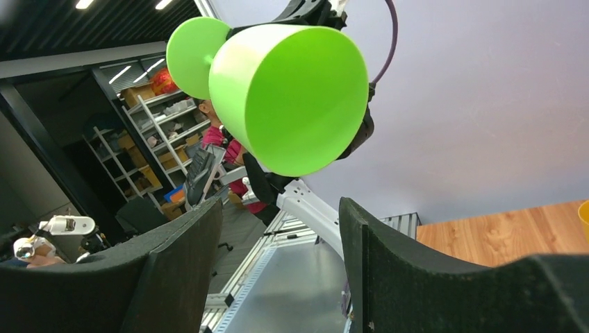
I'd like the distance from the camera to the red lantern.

about 164.3 in

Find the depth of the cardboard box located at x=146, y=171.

about 170.0 in

